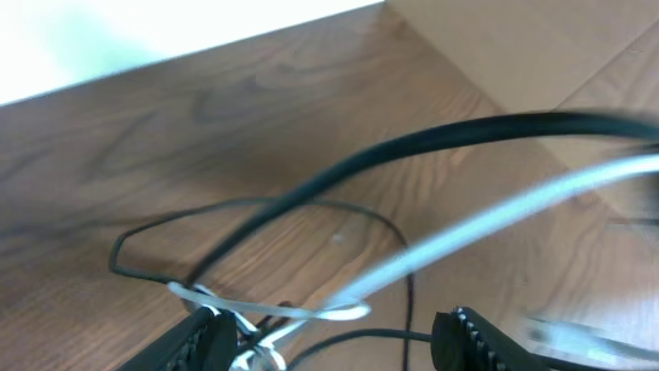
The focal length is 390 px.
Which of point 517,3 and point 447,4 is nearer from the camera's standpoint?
point 517,3

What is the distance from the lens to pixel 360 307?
0.409 m

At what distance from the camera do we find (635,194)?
2.423 ft

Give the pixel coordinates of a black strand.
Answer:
(431, 144)

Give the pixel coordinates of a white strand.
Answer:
[492, 220]

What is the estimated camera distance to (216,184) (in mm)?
422

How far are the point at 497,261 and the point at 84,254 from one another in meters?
0.485

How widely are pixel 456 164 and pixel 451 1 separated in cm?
35.4

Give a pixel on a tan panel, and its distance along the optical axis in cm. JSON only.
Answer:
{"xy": [526, 21], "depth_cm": 69.9}

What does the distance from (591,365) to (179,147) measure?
1.899 feet

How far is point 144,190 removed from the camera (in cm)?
38.5

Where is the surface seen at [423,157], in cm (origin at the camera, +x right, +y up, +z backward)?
(14.3, 4.3, -59.8)

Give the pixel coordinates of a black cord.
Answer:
[368,335]

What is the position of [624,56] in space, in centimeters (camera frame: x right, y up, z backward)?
(48.6, 21.3, -63.7)

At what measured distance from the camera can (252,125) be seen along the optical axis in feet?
1.612

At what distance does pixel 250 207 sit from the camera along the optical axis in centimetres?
42.3

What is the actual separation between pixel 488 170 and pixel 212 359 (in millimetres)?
650

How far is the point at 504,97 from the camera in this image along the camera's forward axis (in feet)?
2.574

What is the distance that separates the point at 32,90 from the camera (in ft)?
1.270

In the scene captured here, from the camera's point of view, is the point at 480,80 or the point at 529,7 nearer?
the point at 529,7
